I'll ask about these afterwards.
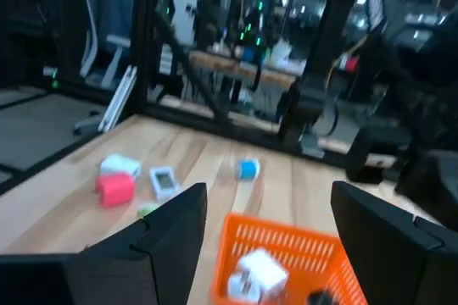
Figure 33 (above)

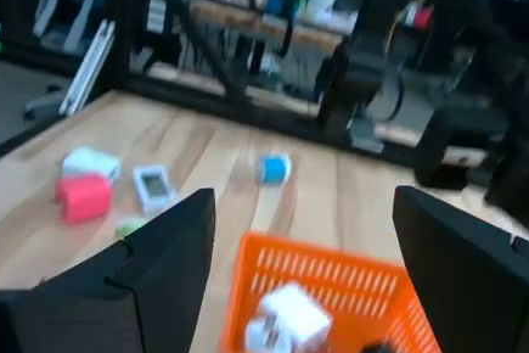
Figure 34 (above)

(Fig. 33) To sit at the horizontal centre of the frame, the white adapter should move right.
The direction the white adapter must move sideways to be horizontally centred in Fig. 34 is right.
